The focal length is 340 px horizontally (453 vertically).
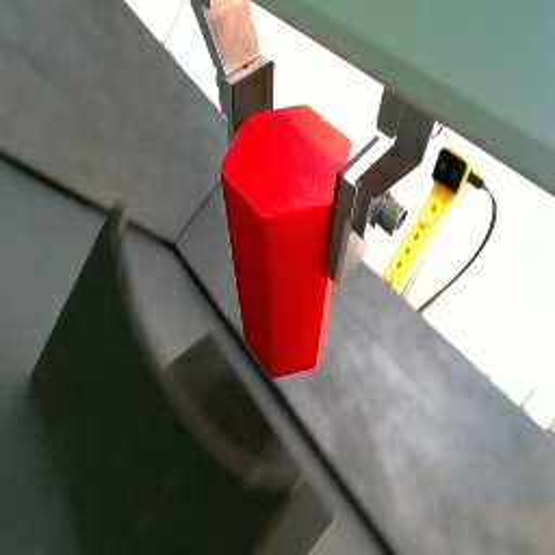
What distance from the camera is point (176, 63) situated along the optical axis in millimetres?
480

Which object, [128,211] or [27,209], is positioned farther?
[128,211]

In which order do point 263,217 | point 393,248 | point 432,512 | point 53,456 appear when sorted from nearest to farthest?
point 263,217 < point 53,456 < point 432,512 < point 393,248

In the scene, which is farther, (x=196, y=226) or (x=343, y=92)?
(x=343, y=92)

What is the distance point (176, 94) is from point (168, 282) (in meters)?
0.23

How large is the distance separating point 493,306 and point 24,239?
550 millimetres

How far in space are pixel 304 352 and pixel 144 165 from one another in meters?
0.33

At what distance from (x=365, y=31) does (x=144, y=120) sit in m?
0.41

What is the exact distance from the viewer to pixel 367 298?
424mm

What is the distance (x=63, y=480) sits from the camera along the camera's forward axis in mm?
134

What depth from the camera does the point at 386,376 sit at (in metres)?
0.36

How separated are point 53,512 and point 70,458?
0.02 metres

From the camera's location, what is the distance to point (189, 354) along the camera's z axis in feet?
0.76

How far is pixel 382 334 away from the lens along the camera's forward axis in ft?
1.29

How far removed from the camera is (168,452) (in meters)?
0.11

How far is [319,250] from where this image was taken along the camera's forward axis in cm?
12.5

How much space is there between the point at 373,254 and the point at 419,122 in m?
0.50

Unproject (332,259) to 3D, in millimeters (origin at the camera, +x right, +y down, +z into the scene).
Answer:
(22, -6, 122)

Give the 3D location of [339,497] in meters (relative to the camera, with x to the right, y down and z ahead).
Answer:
(0.059, 0.140, 0.290)

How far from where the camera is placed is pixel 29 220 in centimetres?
25.6

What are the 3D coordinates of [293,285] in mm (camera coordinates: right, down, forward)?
(9, 2, 134)

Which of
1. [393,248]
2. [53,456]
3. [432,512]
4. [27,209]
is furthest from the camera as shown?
[393,248]

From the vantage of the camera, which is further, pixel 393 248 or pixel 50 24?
pixel 393 248
